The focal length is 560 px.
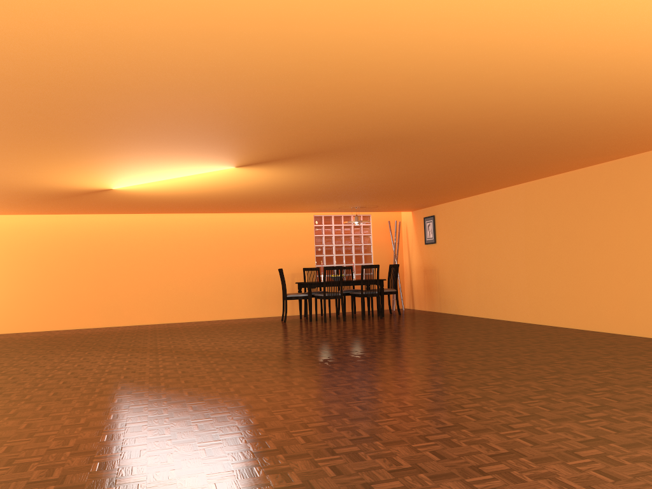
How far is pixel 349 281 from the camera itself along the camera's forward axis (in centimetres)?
844

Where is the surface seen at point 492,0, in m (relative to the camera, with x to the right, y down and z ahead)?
(0.62, -0.90, 2.10)

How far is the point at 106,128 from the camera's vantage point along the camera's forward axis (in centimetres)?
365

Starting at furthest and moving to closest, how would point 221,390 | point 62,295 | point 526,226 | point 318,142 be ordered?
point 62,295
point 526,226
point 318,142
point 221,390

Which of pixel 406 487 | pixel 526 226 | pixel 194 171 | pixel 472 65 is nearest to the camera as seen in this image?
pixel 406 487

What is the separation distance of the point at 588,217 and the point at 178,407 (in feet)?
15.3

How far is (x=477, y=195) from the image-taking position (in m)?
7.92

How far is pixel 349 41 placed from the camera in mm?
2419

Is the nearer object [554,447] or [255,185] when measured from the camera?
[554,447]

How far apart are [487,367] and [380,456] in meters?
2.05

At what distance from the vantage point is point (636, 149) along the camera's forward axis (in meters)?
5.06

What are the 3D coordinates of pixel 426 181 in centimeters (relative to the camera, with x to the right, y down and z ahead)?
(115, -72, 649)

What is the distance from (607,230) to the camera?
568 centimetres

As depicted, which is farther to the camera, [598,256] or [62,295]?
[62,295]

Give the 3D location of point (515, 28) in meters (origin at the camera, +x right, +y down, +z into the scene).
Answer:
(0.79, -0.90, 2.36)

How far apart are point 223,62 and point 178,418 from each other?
71.1 inches

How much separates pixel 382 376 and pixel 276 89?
80.2 inches

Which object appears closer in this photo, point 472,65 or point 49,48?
point 49,48

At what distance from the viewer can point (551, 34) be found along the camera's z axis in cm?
243

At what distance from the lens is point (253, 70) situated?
2.71m

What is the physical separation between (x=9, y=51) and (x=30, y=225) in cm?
690

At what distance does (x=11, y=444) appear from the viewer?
2597mm

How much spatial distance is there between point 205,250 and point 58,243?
7.26 ft
